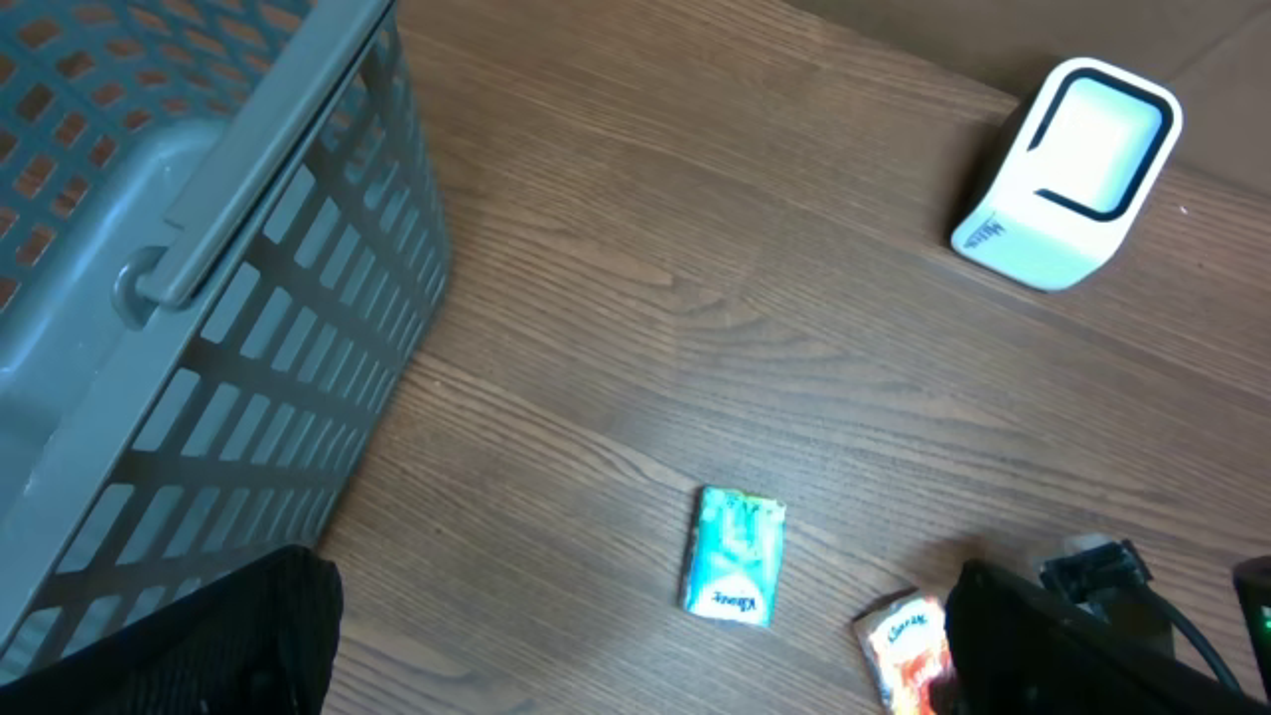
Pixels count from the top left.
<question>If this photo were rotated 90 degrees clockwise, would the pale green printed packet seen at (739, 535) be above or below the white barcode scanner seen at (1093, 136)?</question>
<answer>above</answer>
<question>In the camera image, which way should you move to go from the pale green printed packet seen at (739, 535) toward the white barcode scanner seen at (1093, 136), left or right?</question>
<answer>right</answer>
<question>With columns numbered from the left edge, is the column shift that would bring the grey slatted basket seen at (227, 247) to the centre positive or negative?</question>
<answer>positive</answer>
